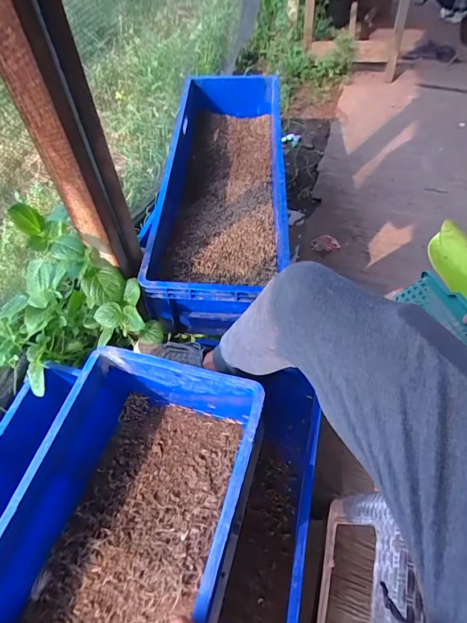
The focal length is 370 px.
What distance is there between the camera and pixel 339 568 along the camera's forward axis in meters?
0.813

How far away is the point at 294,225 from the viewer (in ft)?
4.901

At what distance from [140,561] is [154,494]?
0.364 ft

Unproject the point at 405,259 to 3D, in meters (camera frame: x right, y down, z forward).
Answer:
(0.621, -0.189, 1.334)

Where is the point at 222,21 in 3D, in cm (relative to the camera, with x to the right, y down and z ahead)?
(-6.4, -167.8, 213.6)

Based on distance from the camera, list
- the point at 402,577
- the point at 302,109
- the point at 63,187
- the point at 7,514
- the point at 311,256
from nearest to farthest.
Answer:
the point at 402,577 < the point at 7,514 < the point at 63,187 < the point at 311,256 < the point at 302,109

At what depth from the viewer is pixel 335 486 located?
35.13 inches

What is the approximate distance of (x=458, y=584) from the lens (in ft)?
1.014

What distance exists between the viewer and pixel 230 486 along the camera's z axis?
55.4 centimetres

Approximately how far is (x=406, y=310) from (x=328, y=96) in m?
2.108

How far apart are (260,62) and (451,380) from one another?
249.4cm

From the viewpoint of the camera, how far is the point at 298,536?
0.669 m

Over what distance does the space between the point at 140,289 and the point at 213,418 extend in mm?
320

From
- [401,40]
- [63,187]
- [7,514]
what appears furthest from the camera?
[401,40]

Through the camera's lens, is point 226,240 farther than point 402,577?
Yes

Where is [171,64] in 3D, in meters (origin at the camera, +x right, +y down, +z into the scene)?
(-0.303, -1.209, 1.805)

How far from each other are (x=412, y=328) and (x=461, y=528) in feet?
0.615

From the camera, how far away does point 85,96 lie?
57.2 cm

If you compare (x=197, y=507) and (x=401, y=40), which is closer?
(x=197, y=507)

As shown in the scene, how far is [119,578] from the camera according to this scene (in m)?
0.620

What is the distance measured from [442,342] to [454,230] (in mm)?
252

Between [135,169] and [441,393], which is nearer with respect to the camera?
[441,393]

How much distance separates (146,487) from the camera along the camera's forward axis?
719mm
